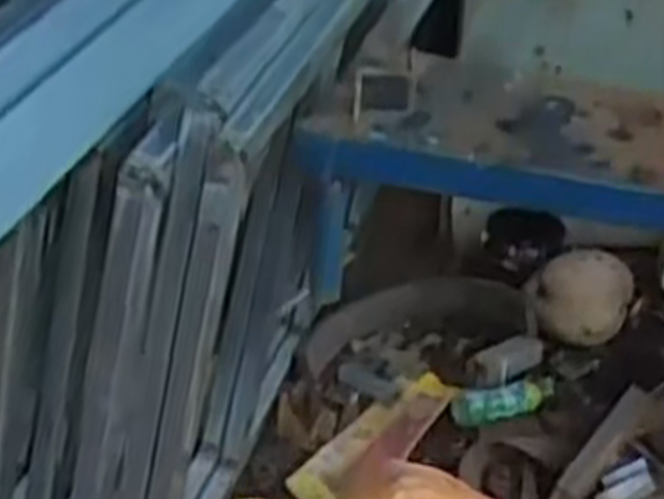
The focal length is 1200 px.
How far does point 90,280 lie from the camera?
4.582 feet

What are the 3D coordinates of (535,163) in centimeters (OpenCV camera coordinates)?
(24.9, -10.7, 147.0)

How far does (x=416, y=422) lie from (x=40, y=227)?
1.048m

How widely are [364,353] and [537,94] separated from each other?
781 millimetres

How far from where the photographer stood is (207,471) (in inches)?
74.50

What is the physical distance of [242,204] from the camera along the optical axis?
1.290 m

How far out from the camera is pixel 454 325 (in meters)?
2.298

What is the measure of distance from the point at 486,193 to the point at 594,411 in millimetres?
698

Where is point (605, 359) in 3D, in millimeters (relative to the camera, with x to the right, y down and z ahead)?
(517, 209, 2242)

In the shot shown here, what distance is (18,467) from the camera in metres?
1.598

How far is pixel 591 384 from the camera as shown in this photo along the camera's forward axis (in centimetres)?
219.0

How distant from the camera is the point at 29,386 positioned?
4.948 ft

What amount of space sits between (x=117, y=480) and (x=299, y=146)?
0.501 m

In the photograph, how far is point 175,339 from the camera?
1504mm

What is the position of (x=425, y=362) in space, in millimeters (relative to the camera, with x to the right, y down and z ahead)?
(175, 211, 2244)

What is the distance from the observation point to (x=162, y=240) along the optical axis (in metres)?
1.318

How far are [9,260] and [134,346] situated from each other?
201 millimetres
